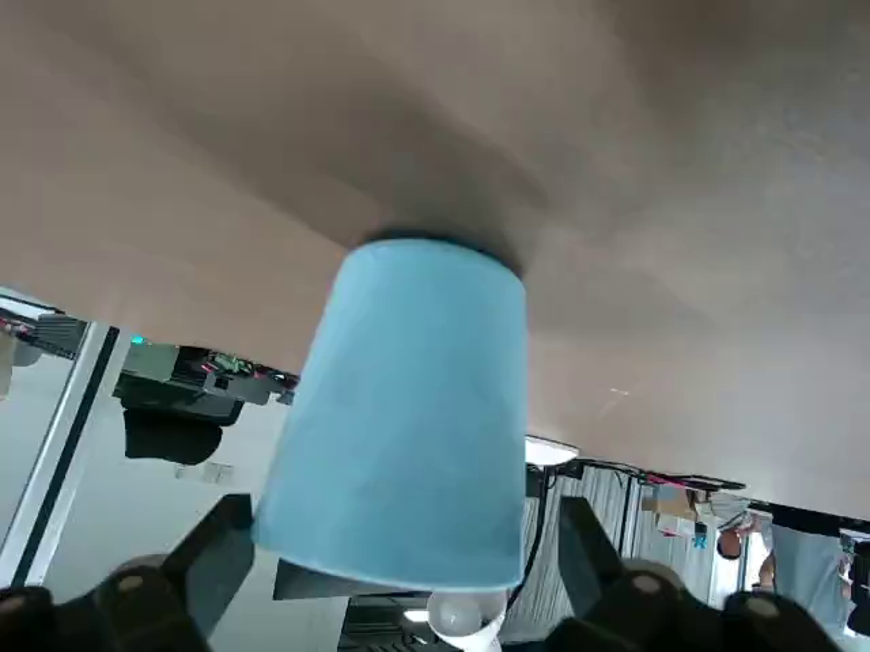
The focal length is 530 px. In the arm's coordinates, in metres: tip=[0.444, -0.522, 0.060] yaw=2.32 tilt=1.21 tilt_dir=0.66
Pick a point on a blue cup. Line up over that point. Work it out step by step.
Blue cup: at (397, 482)
Spot straight below the gripper: (464, 273)
Error right in the image ≈ -0.001 m
Error up in the image ≈ 0.045 m (measured parallel to the ground, though from here the point appears below the landing spot)
Image right, in the arm's axes = (cos(yaw), sin(yaw)) = (cos(2.32), sin(2.32)) = (-0.681, 0.732)
Image up, in the arm's axes = (-sin(yaw), cos(yaw)) = (-0.732, -0.681)
Move = error right × image right + error up × image up = -0.001 × (-0.681, 0.732) + 0.045 × (-0.732, -0.681) = (-0.032, -0.031) m
Target = tip + move = (0.444, -0.522) + (-0.032, -0.031) = (0.412, -0.553) m
Distance to move = √((-0.032)² + (-0.031)²) = 0.045 m
Lined up before moving (within 0.02 m)? 0.045 ≥ 0.02, so no
